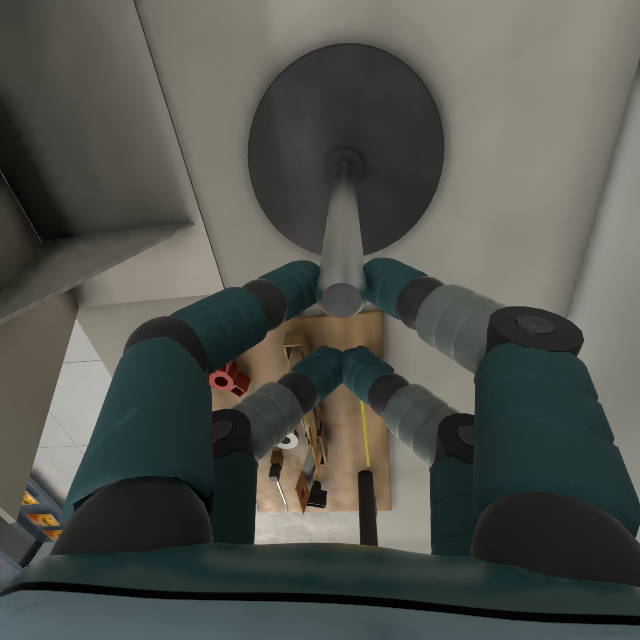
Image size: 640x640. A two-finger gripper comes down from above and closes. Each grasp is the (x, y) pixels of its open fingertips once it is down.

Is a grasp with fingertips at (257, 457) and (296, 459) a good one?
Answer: Yes

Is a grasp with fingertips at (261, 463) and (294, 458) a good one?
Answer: Yes

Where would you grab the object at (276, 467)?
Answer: [[266, 461], [288, 459]]

